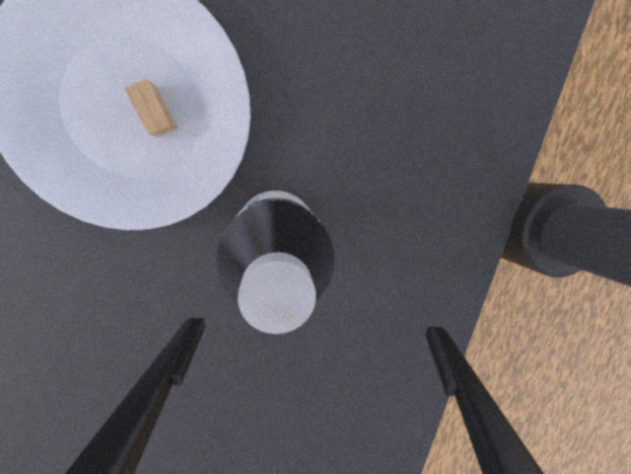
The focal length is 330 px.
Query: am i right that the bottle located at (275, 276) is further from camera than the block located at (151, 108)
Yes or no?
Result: no
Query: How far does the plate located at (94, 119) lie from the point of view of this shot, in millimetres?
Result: approximately 254 mm
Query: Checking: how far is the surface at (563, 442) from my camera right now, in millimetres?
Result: approximately 1494 mm
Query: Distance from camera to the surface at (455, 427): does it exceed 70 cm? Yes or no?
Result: yes
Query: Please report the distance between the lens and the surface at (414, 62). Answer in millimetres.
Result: approximately 278 mm
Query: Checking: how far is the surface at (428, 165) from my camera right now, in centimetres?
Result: approximately 29.8 cm
